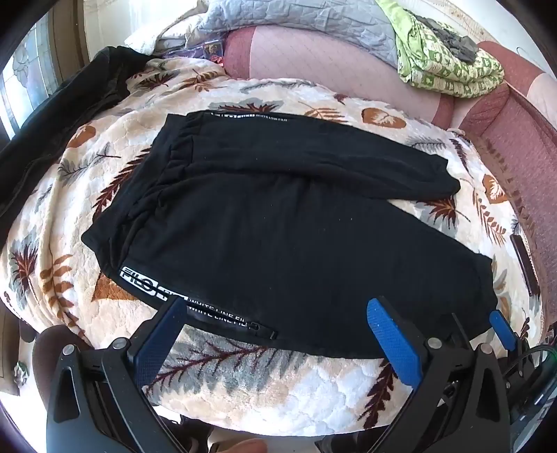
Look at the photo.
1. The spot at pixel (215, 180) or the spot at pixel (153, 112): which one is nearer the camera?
the spot at pixel (215, 180)
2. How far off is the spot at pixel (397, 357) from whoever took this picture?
approximately 6.9 centimeters
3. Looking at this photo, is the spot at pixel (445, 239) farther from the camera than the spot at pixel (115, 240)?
yes
